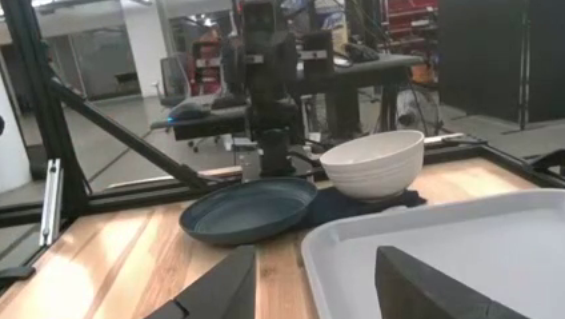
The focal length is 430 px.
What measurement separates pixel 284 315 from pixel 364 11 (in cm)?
145.6

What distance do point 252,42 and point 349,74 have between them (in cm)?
66.2

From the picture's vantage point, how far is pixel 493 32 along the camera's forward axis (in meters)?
4.089

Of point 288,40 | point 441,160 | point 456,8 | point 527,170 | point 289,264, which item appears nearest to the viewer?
point 289,264

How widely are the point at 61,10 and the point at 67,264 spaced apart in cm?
481.1

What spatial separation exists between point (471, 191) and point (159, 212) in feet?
1.602

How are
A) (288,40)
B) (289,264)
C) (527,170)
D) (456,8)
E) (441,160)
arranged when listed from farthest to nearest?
(456,8)
(441,160)
(527,170)
(288,40)
(289,264)

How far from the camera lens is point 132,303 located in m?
0.458

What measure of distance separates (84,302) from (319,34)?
0.432 m

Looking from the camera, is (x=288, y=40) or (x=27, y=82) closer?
(x=288, y=40)

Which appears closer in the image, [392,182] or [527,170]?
[392,182]

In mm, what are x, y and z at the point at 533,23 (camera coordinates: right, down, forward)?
(2101, -1132, 3720)

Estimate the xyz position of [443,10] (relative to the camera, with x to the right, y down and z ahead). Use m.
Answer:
(1.706, -1.579, 4.738)

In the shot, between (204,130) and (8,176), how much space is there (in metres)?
3.415

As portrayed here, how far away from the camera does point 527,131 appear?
3.805m

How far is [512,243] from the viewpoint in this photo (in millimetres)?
470

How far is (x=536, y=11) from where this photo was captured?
3.695 m

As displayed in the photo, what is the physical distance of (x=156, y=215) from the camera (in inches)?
28.09

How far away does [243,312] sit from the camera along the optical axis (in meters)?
0.082

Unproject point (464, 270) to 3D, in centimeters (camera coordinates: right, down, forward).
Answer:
(18.3, 11.2, 43.3)

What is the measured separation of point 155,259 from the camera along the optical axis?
0.553 meters

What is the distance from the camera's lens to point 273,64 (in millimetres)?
555

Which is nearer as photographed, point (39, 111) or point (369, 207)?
point (369, 207)
